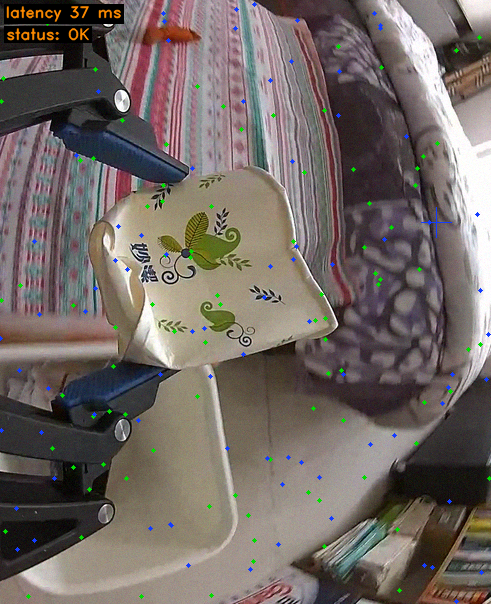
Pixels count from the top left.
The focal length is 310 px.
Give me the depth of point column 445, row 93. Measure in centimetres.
Around 130 centimetres.
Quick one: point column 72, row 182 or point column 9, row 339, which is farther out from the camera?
Point column 72, row 182.
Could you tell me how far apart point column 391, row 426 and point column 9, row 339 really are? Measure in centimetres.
Around 60 centimetres.
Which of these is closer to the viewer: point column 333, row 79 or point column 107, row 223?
Point column 107, row 223.
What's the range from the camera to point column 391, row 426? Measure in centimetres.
Around 51 centimetres.
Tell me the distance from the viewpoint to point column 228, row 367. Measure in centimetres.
Around 59 centimetres.
